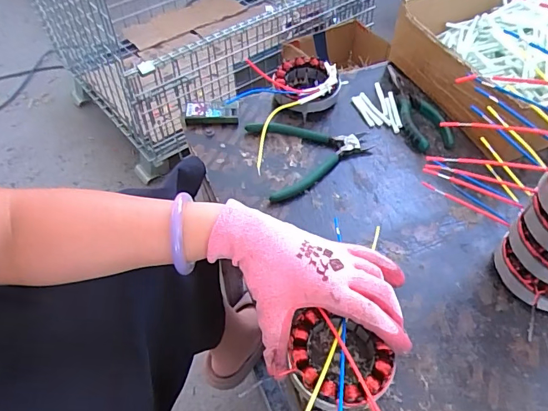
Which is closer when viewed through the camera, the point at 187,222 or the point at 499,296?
the point at 187,222

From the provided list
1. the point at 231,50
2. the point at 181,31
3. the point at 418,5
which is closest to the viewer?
the point at 418,5

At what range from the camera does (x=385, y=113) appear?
1.864 ft

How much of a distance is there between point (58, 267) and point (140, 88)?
71.9cm

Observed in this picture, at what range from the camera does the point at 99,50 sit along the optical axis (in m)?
1.177

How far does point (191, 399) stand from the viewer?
0.886 m

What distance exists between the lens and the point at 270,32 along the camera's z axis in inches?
44.47

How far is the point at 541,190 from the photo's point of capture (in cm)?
36.2

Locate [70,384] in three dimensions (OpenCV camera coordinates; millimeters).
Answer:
(-184, 161, 397)

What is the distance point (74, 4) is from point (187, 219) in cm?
102.8

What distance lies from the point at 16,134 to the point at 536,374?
1.524 meters

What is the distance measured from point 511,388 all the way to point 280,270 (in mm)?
220

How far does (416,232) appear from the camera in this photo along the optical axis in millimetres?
466

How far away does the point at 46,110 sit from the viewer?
1.471 metres

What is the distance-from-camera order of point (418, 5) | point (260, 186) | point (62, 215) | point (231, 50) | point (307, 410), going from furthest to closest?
point (231, 50) → point (418, 5) → point (260, 186) → point (62, 215) → point (307, 410)

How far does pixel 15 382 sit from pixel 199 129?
33.1cm

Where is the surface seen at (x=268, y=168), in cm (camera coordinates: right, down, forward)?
(-0.6, -4.3, 51.5)

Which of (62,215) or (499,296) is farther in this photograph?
(499,296)

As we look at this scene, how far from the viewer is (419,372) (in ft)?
1.235

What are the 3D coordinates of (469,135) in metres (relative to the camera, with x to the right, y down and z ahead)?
(0.233, -0.083, 0.525)

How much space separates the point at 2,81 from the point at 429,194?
1.651 meters

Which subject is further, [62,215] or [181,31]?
[181,31]

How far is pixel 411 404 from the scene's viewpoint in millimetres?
360
